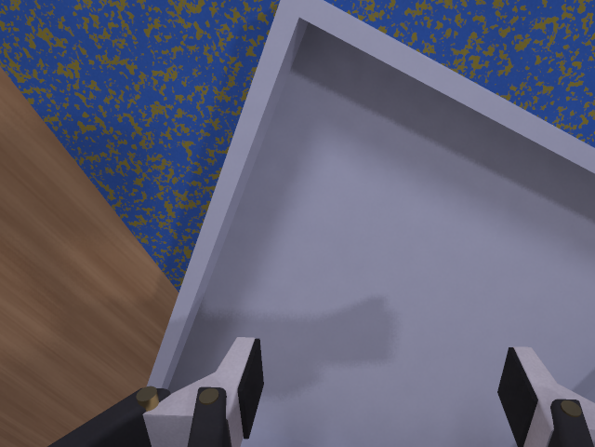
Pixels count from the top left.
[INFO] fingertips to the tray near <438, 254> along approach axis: 6 centimeters
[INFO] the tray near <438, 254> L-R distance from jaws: right 3 centimeters
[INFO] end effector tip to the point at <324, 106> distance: 9 centimeters
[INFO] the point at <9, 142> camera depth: 16 centimeters
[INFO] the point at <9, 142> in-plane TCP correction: left 14 centimeters, up 5 centimeters
